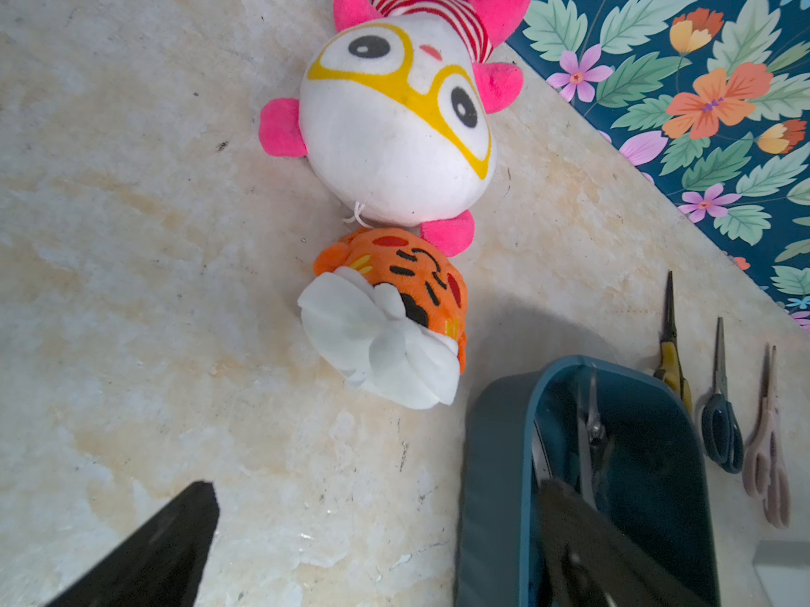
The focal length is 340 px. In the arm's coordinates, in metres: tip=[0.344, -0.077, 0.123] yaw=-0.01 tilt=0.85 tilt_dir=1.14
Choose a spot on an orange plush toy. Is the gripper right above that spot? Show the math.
Orange plush toy: at (383, 302)
Spot straight below the gripper: (300, 454)
Gap right in the image ≈ 0.020 m
Gap up in the image ≈ 0.068 m
Image right, in the arm's axes = (cos(yaw), sin(yaw)) = (cos(-0.01), sin(-0.01)) = (1.000, -0.010)
Image up, in the arm's axes = (-sin(yaw), cos(yaw)) = (0.010, 1.000)
Move = gap right * image right + gap up * image up = 0.020 * (1.000, -0.010) + 0.068 * (0.010, 1.000) = (0.021, 0.068) m
Target = tip + move = (0.344, -0.077) + (0.021, 0.068) = (0.365, -0.009) m
Length of the move = sqrt(0.021^2 + 0.068^2) = 0.071 m
Lined up (within 0.02 m)? 0.071 >= 0.02, so no
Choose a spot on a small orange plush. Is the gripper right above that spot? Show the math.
Small orange plush: at (387, 254)
Spot straight below the gripper: (300, 454)
Gap right in the image ≈ 0.028 m
Gap up in the image ≈ 0.097 m
Image right, in the arm's axes = (cos(yaw), sin(yaw)) = (cos(-0.01), sin(-0.01)) = (1.000, -0.010)
Image up, in the arm's axes = (-sin(yaw), cos(yaw)) = (0.010, 1.000)
Move = gap right * image right + gap up * image up = 0.028 * (1.000, -0.010) + 0.097 * (0.010, 1.000) = (0.029, 0.097) m
Target = tip + move = (0.344, -0.077) + (0.029, 0.097) = (0.373, 0.020) m
Length of the move = sqrt(0.029^2 + 0.097^2) = 0.101 m
Lined up (within 0.02 m)? 0.101 >= 0.02, so no
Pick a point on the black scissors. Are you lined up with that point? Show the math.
Black scissors: at (721, 428)
Spot straight below the gripper: (300, 454)
Gap right in the image ≈ 0.436 m
Gap up in the image ≈ 0.003 m
Image right, in the arm's axes = (cos(yaw), sin(yaw)) = (cos(-0.01), sin(-0.01)) = (1.000, -0.010)
Image up, in the arm's axes = (-sin(yaw), cos(yaw)) = (0.010, 1.000)
Move = gap right * image right + gap up * image up = 0.436 * (1.000, -0.010) + 0.003 * (0.010, 1.000) = (0.436, -0.001) m
Target = tip + move = (0.344, -0.077) + (0.436, -0.001) = (0.780, -0.078) m
Length of the move = sqrt(0.436^2 + (-0.001)^2) = 0.436 m
Lined up (within 0.02 m)? 0.436 >= 0.02, so no
